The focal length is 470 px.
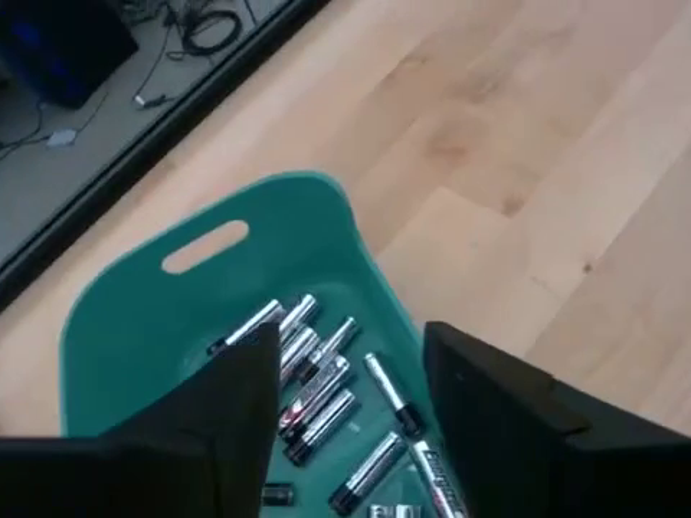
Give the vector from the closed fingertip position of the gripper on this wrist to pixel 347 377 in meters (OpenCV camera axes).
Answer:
(-0.001, 0.039, 0.125)

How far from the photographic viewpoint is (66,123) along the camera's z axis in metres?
2.14

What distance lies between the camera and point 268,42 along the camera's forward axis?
1.301 feet

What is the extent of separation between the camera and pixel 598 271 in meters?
0.24

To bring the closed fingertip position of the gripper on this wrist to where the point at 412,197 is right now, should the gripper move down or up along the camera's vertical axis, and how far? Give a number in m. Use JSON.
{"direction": "up", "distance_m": 0.057}

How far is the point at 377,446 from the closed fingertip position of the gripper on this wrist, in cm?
12.2

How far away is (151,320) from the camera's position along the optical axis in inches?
9.19

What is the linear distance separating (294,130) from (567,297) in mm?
217

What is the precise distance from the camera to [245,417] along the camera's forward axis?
0.228ft

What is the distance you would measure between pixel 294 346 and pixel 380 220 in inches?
3.69

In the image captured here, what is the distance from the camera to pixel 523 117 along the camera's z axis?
29.7cm

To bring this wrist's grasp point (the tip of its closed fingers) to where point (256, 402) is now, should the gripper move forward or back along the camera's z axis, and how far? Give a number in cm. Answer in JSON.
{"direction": "back", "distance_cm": 3.2}

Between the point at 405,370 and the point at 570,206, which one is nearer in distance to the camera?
the point at 405,370

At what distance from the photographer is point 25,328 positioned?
31.9cm

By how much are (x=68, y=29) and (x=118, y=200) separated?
86.95 inches

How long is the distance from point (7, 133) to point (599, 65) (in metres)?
2.77

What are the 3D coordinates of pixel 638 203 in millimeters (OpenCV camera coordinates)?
(149, -28, 249)

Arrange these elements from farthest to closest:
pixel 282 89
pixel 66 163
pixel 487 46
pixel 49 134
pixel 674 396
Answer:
pixel 49 134 > pixel 66 163 > pixel 282 89 > pixel 487 46 > pixel 674 396

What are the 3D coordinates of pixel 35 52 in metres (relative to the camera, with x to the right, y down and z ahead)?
(-1.367, -0.912, 1.945)

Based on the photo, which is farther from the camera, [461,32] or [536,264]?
[461,32]

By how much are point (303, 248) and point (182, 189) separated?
153 millimetres

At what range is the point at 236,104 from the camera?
381 millimetres

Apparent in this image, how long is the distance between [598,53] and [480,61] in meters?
0.07

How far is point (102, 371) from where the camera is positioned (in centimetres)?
20.8

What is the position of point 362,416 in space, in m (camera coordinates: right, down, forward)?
(0.008, 0.076, 0.226)

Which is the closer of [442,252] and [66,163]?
[442,252]

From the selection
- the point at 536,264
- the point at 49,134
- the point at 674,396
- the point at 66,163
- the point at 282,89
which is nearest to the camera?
the point at 674,396
